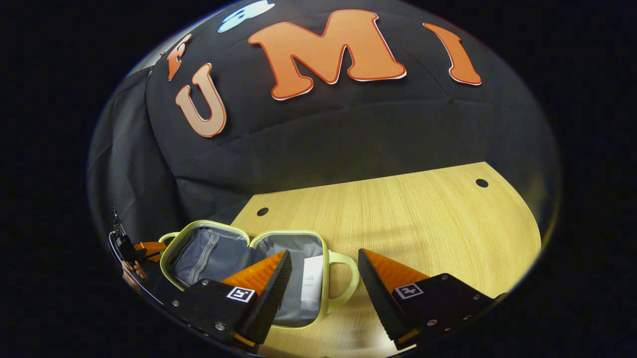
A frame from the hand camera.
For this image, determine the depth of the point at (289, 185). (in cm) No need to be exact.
Roughly 60 cm from the viewpoint.

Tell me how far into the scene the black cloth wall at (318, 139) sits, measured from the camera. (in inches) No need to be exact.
Approximately 17 in.

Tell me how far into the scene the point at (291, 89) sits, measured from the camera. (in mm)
327 mm from the camera.

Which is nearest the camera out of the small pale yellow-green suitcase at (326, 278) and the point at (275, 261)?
Looks like the point at (275, 261).

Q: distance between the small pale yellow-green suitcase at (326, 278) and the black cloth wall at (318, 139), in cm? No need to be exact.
Looks like 39 cm.

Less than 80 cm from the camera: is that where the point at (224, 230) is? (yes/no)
Yes

